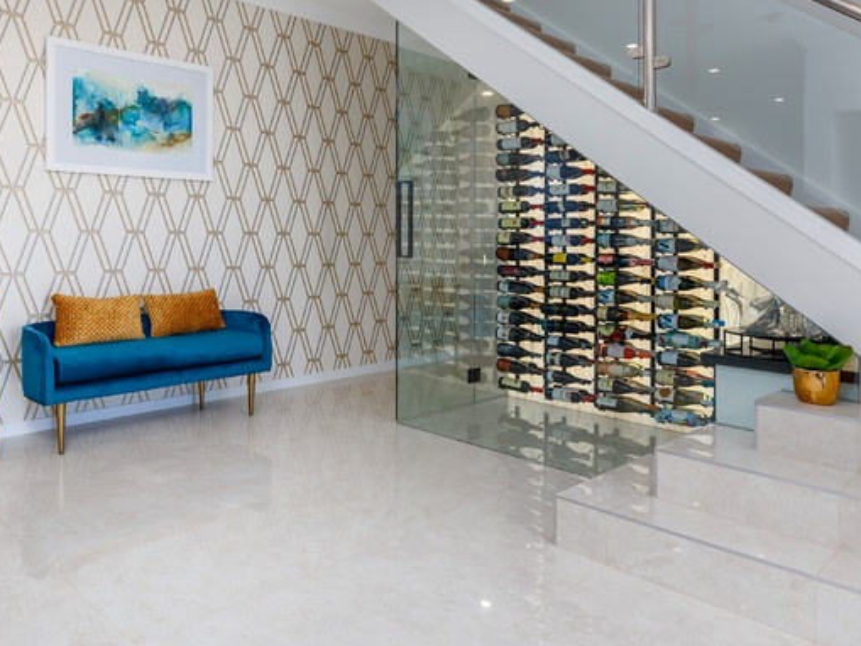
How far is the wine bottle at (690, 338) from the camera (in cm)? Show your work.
Edges: (654, 341), (716, 339)
Real size ≈ 29.1 cm
Size in pixels = √((716 - 654)² + (341 - 339)²) = 62 px
Focal length ≈ 760 px
Depth = focal length × real size / size in pixels = 760 × 29.1 / 62 = 356.7 cm
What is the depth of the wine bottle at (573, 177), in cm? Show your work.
Edges: (545, 176), (595, 173)
Real size ≈ 25.1 cm
Size in pixels = √((595 - 545)² + (176 - 173)²) = 50 px
Depth = focal length × real size / size in pixels = 760 × 25.1 / 50 = 381.5 cm
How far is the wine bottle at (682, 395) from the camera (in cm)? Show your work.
Edges: (653, 395), (711, 398)
Real size ≈ 27.8 cm
Size in pixels = √((711 - 653)² + (398 - 395)²) = 58 px
Depth = focal length × real size / size in pixels = 760 × 27.8 / 58 = 364.3 cm
